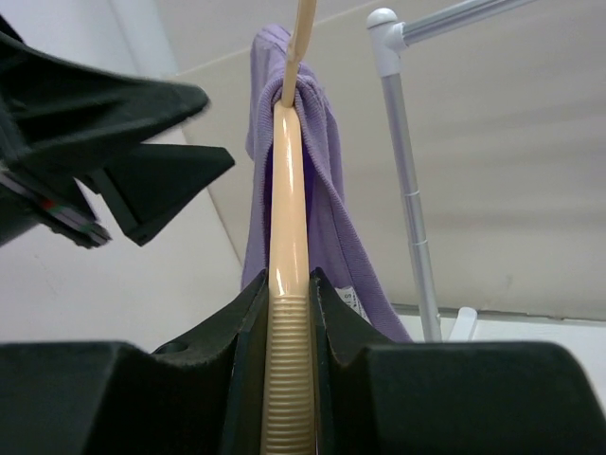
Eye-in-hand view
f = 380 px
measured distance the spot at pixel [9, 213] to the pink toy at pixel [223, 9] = Can't see any pink toy.
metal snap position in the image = Not in frame.
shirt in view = Yes.
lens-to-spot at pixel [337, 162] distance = 20 cm.
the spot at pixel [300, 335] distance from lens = 9 cm.
